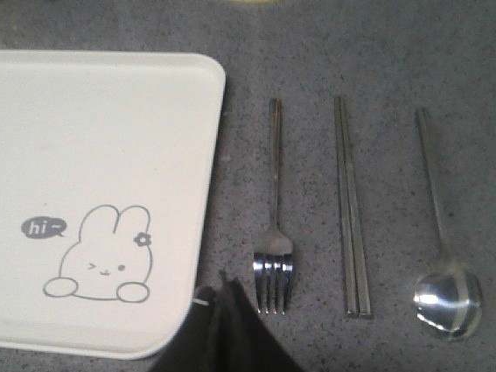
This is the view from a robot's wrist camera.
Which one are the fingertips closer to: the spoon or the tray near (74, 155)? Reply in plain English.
The spoon is closer.

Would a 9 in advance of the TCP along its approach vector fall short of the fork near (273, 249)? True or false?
false

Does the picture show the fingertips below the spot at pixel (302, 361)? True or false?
False.

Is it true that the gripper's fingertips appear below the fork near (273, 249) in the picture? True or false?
True.

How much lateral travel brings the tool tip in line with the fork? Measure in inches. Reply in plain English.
For the fork: 1.4 in right.

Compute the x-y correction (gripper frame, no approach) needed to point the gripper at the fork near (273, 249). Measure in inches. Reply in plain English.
The gripper should go 1.4 in right and 2.2 in down.

